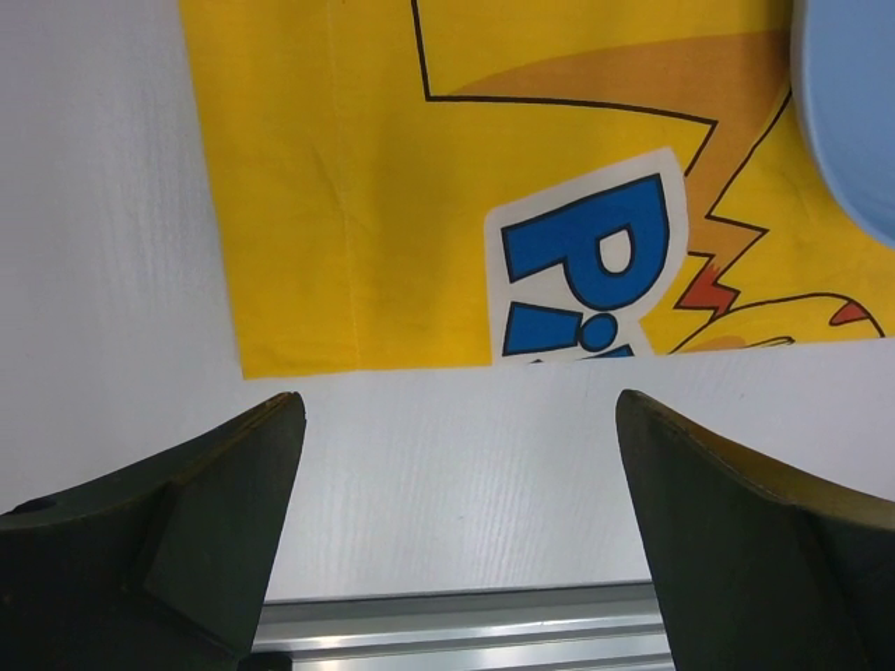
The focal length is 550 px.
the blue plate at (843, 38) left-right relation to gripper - Right
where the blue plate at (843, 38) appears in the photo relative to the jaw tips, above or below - Above
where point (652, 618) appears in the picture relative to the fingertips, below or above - Below
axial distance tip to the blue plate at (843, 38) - 0.120 metres
